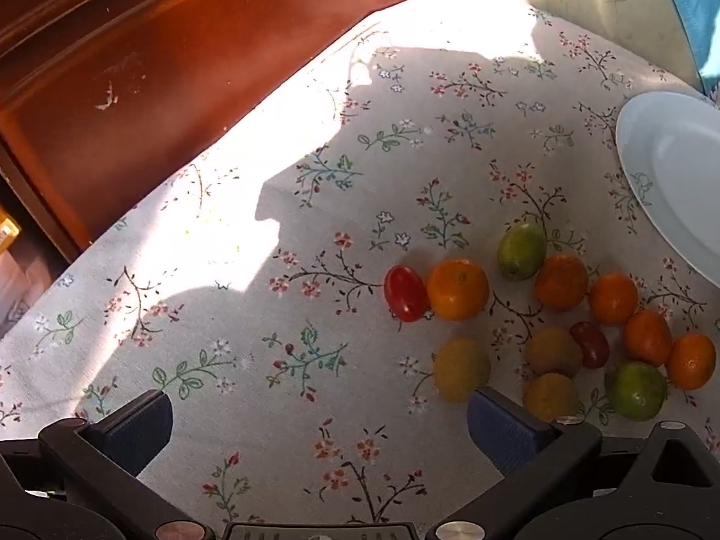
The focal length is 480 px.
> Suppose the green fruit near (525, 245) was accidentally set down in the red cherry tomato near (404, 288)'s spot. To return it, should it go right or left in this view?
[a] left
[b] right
[b] right
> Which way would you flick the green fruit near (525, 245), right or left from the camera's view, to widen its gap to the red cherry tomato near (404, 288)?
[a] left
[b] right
[b] right
